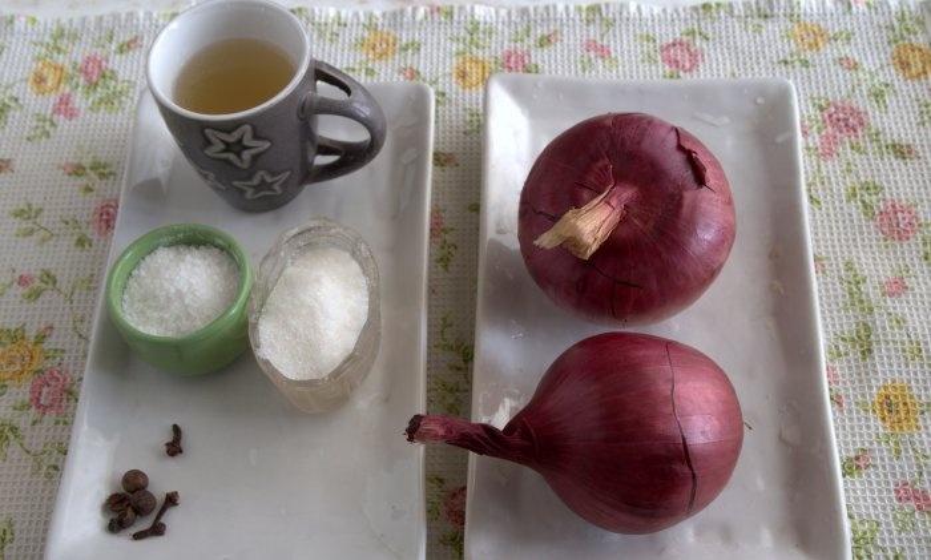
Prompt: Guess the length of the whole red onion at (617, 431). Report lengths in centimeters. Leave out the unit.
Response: 12.4

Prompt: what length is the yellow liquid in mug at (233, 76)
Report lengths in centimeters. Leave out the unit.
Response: 5.1

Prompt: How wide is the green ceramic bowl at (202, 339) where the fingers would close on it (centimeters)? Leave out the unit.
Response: 5.8

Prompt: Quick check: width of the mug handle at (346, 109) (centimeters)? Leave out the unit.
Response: 3.4

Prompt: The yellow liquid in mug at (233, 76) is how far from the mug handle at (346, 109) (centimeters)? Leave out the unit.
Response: 5.5

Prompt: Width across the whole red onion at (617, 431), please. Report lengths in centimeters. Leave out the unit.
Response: 7.4

